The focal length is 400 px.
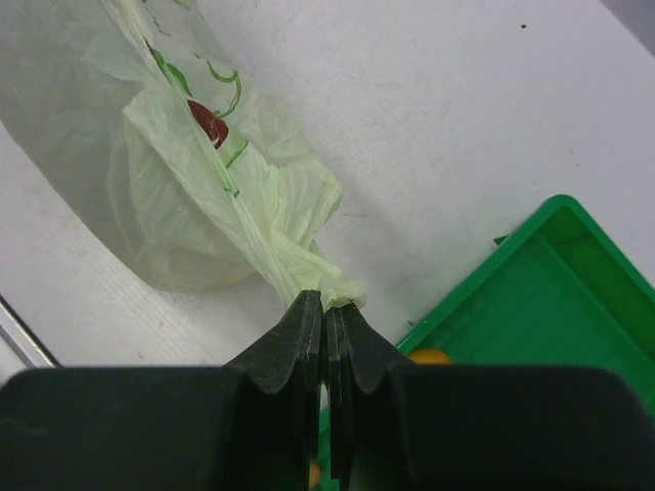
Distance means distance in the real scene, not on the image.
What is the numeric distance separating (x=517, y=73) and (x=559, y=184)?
0.438ft

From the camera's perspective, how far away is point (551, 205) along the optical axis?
0.365 m

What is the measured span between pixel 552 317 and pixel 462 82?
0.268 meters

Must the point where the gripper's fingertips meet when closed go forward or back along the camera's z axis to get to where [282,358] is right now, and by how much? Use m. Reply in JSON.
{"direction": "back", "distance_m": 0.068}

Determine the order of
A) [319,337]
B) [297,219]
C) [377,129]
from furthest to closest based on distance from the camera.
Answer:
[377,129], [297,219], [319,337]

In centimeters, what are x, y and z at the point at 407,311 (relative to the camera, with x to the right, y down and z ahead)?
(8.2, 6.7, 40.0)

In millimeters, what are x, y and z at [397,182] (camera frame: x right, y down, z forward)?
(74, -64, 416)

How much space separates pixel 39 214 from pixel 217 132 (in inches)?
12.38

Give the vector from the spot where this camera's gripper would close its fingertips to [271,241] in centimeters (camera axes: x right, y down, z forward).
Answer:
(-1.7, -2.0, 0.2)

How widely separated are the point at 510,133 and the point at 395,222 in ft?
0.543

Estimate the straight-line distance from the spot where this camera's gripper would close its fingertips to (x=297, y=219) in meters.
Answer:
0.031

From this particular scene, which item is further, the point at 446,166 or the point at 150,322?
the point at 446,166

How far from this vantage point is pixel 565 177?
17.18 inches

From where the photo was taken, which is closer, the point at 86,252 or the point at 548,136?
the point at 86,252

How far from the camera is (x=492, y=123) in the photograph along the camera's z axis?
0.436 meters

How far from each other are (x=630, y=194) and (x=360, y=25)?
35.2cm

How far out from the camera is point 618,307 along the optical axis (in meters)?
0.399

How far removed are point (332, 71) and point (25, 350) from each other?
40.1 centimetres

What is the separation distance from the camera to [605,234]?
0.365 metres

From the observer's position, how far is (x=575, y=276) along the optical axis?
1.364ft

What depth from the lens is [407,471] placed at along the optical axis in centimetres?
2.8

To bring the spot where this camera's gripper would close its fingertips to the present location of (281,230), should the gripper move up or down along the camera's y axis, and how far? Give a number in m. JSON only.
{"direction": "up", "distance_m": 0.024}

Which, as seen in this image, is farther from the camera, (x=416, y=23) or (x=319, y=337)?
(x=416, y=23)

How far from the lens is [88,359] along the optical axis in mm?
364

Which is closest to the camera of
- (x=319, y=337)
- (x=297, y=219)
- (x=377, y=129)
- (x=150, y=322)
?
(x=319, y=337)

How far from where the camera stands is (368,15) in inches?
17.25

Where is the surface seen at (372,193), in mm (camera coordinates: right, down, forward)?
(48, -51, 412)
